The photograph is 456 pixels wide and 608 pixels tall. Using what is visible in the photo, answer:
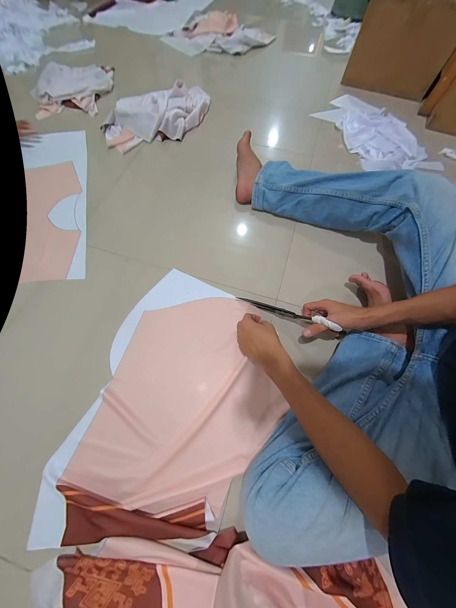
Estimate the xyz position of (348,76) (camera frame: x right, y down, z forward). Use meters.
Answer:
(0.555, -1.047, 0.977)

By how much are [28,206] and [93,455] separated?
0.70m

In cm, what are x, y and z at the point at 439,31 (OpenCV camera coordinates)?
(82.8, -106.5, 83.1)

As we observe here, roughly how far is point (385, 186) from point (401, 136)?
1.714 feet

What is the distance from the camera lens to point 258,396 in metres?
0.45

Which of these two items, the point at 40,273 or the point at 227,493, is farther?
the point at 40,273

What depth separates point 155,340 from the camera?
512mm

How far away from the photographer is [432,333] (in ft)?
1.31

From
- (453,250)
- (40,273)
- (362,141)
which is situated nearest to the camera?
(453,250)

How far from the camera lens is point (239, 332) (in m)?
0.44

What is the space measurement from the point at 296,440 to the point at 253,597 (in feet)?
0.70

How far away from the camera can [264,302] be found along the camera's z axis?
53.9 centimetres

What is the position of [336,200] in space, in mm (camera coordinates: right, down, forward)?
(289, -273, 563)

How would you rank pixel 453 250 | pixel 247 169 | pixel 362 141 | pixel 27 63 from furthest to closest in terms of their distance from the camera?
1. pixel 27 63
2. pixel 362 141
3. pixel 247 169
4. pixel 453 250

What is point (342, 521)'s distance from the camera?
28.3cm

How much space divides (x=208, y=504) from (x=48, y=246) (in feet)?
2.42

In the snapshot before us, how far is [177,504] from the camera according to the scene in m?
0.38

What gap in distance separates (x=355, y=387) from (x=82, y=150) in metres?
1.09

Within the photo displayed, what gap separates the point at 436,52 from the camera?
34.23 inches

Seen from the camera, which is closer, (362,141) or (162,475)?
(162,475)

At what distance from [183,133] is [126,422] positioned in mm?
950

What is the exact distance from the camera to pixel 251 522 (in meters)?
0.29

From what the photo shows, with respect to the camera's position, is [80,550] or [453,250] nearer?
[80,550]
